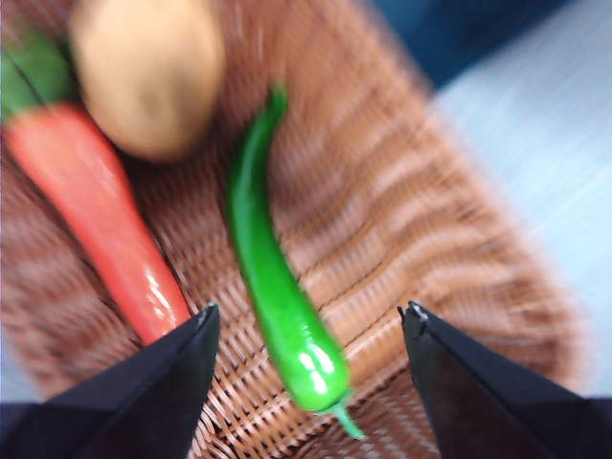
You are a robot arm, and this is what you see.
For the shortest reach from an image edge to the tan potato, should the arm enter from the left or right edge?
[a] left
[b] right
a
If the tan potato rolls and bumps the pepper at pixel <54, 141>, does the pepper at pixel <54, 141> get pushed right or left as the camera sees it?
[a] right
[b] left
b
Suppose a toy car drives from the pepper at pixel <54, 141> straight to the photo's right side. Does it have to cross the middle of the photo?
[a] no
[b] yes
b
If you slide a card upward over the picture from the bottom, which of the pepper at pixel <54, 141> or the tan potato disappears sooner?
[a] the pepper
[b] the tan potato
a
